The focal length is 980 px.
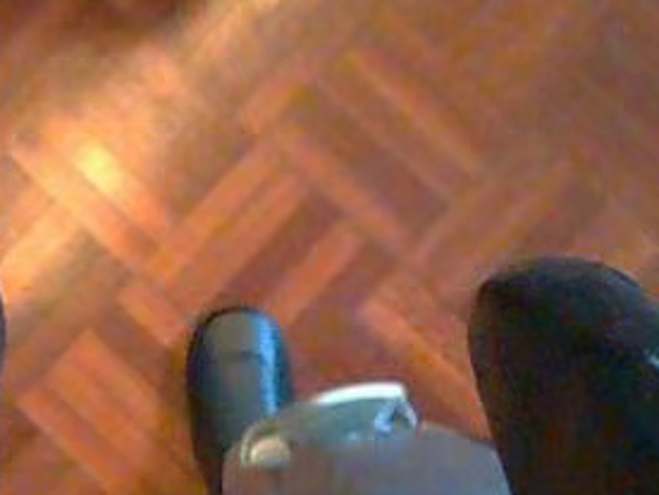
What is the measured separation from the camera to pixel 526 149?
671 millimetres

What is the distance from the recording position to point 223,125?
647 millimetres

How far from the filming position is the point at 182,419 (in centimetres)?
64.0

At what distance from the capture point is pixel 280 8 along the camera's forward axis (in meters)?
0.652

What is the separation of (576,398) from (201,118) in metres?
0.578

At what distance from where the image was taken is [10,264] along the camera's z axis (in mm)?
628

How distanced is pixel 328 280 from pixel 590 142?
196 mm

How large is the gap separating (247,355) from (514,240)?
0.196 metres

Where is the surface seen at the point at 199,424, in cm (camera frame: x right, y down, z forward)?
(-8.4, 11.3, 61.4)

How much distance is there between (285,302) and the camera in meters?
0.650

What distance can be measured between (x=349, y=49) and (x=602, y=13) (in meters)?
0.169

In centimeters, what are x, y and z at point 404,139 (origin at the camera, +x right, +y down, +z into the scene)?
(4.7, -7.1, 66.1)

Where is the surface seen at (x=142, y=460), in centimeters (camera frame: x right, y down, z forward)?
(-12.6, 14.2, 63.6)

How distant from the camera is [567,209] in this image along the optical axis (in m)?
0.673

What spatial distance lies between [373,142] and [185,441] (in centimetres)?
23.5

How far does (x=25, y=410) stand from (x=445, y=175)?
321 millimetres

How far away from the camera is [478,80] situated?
0.667m

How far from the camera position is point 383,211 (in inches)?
25.93
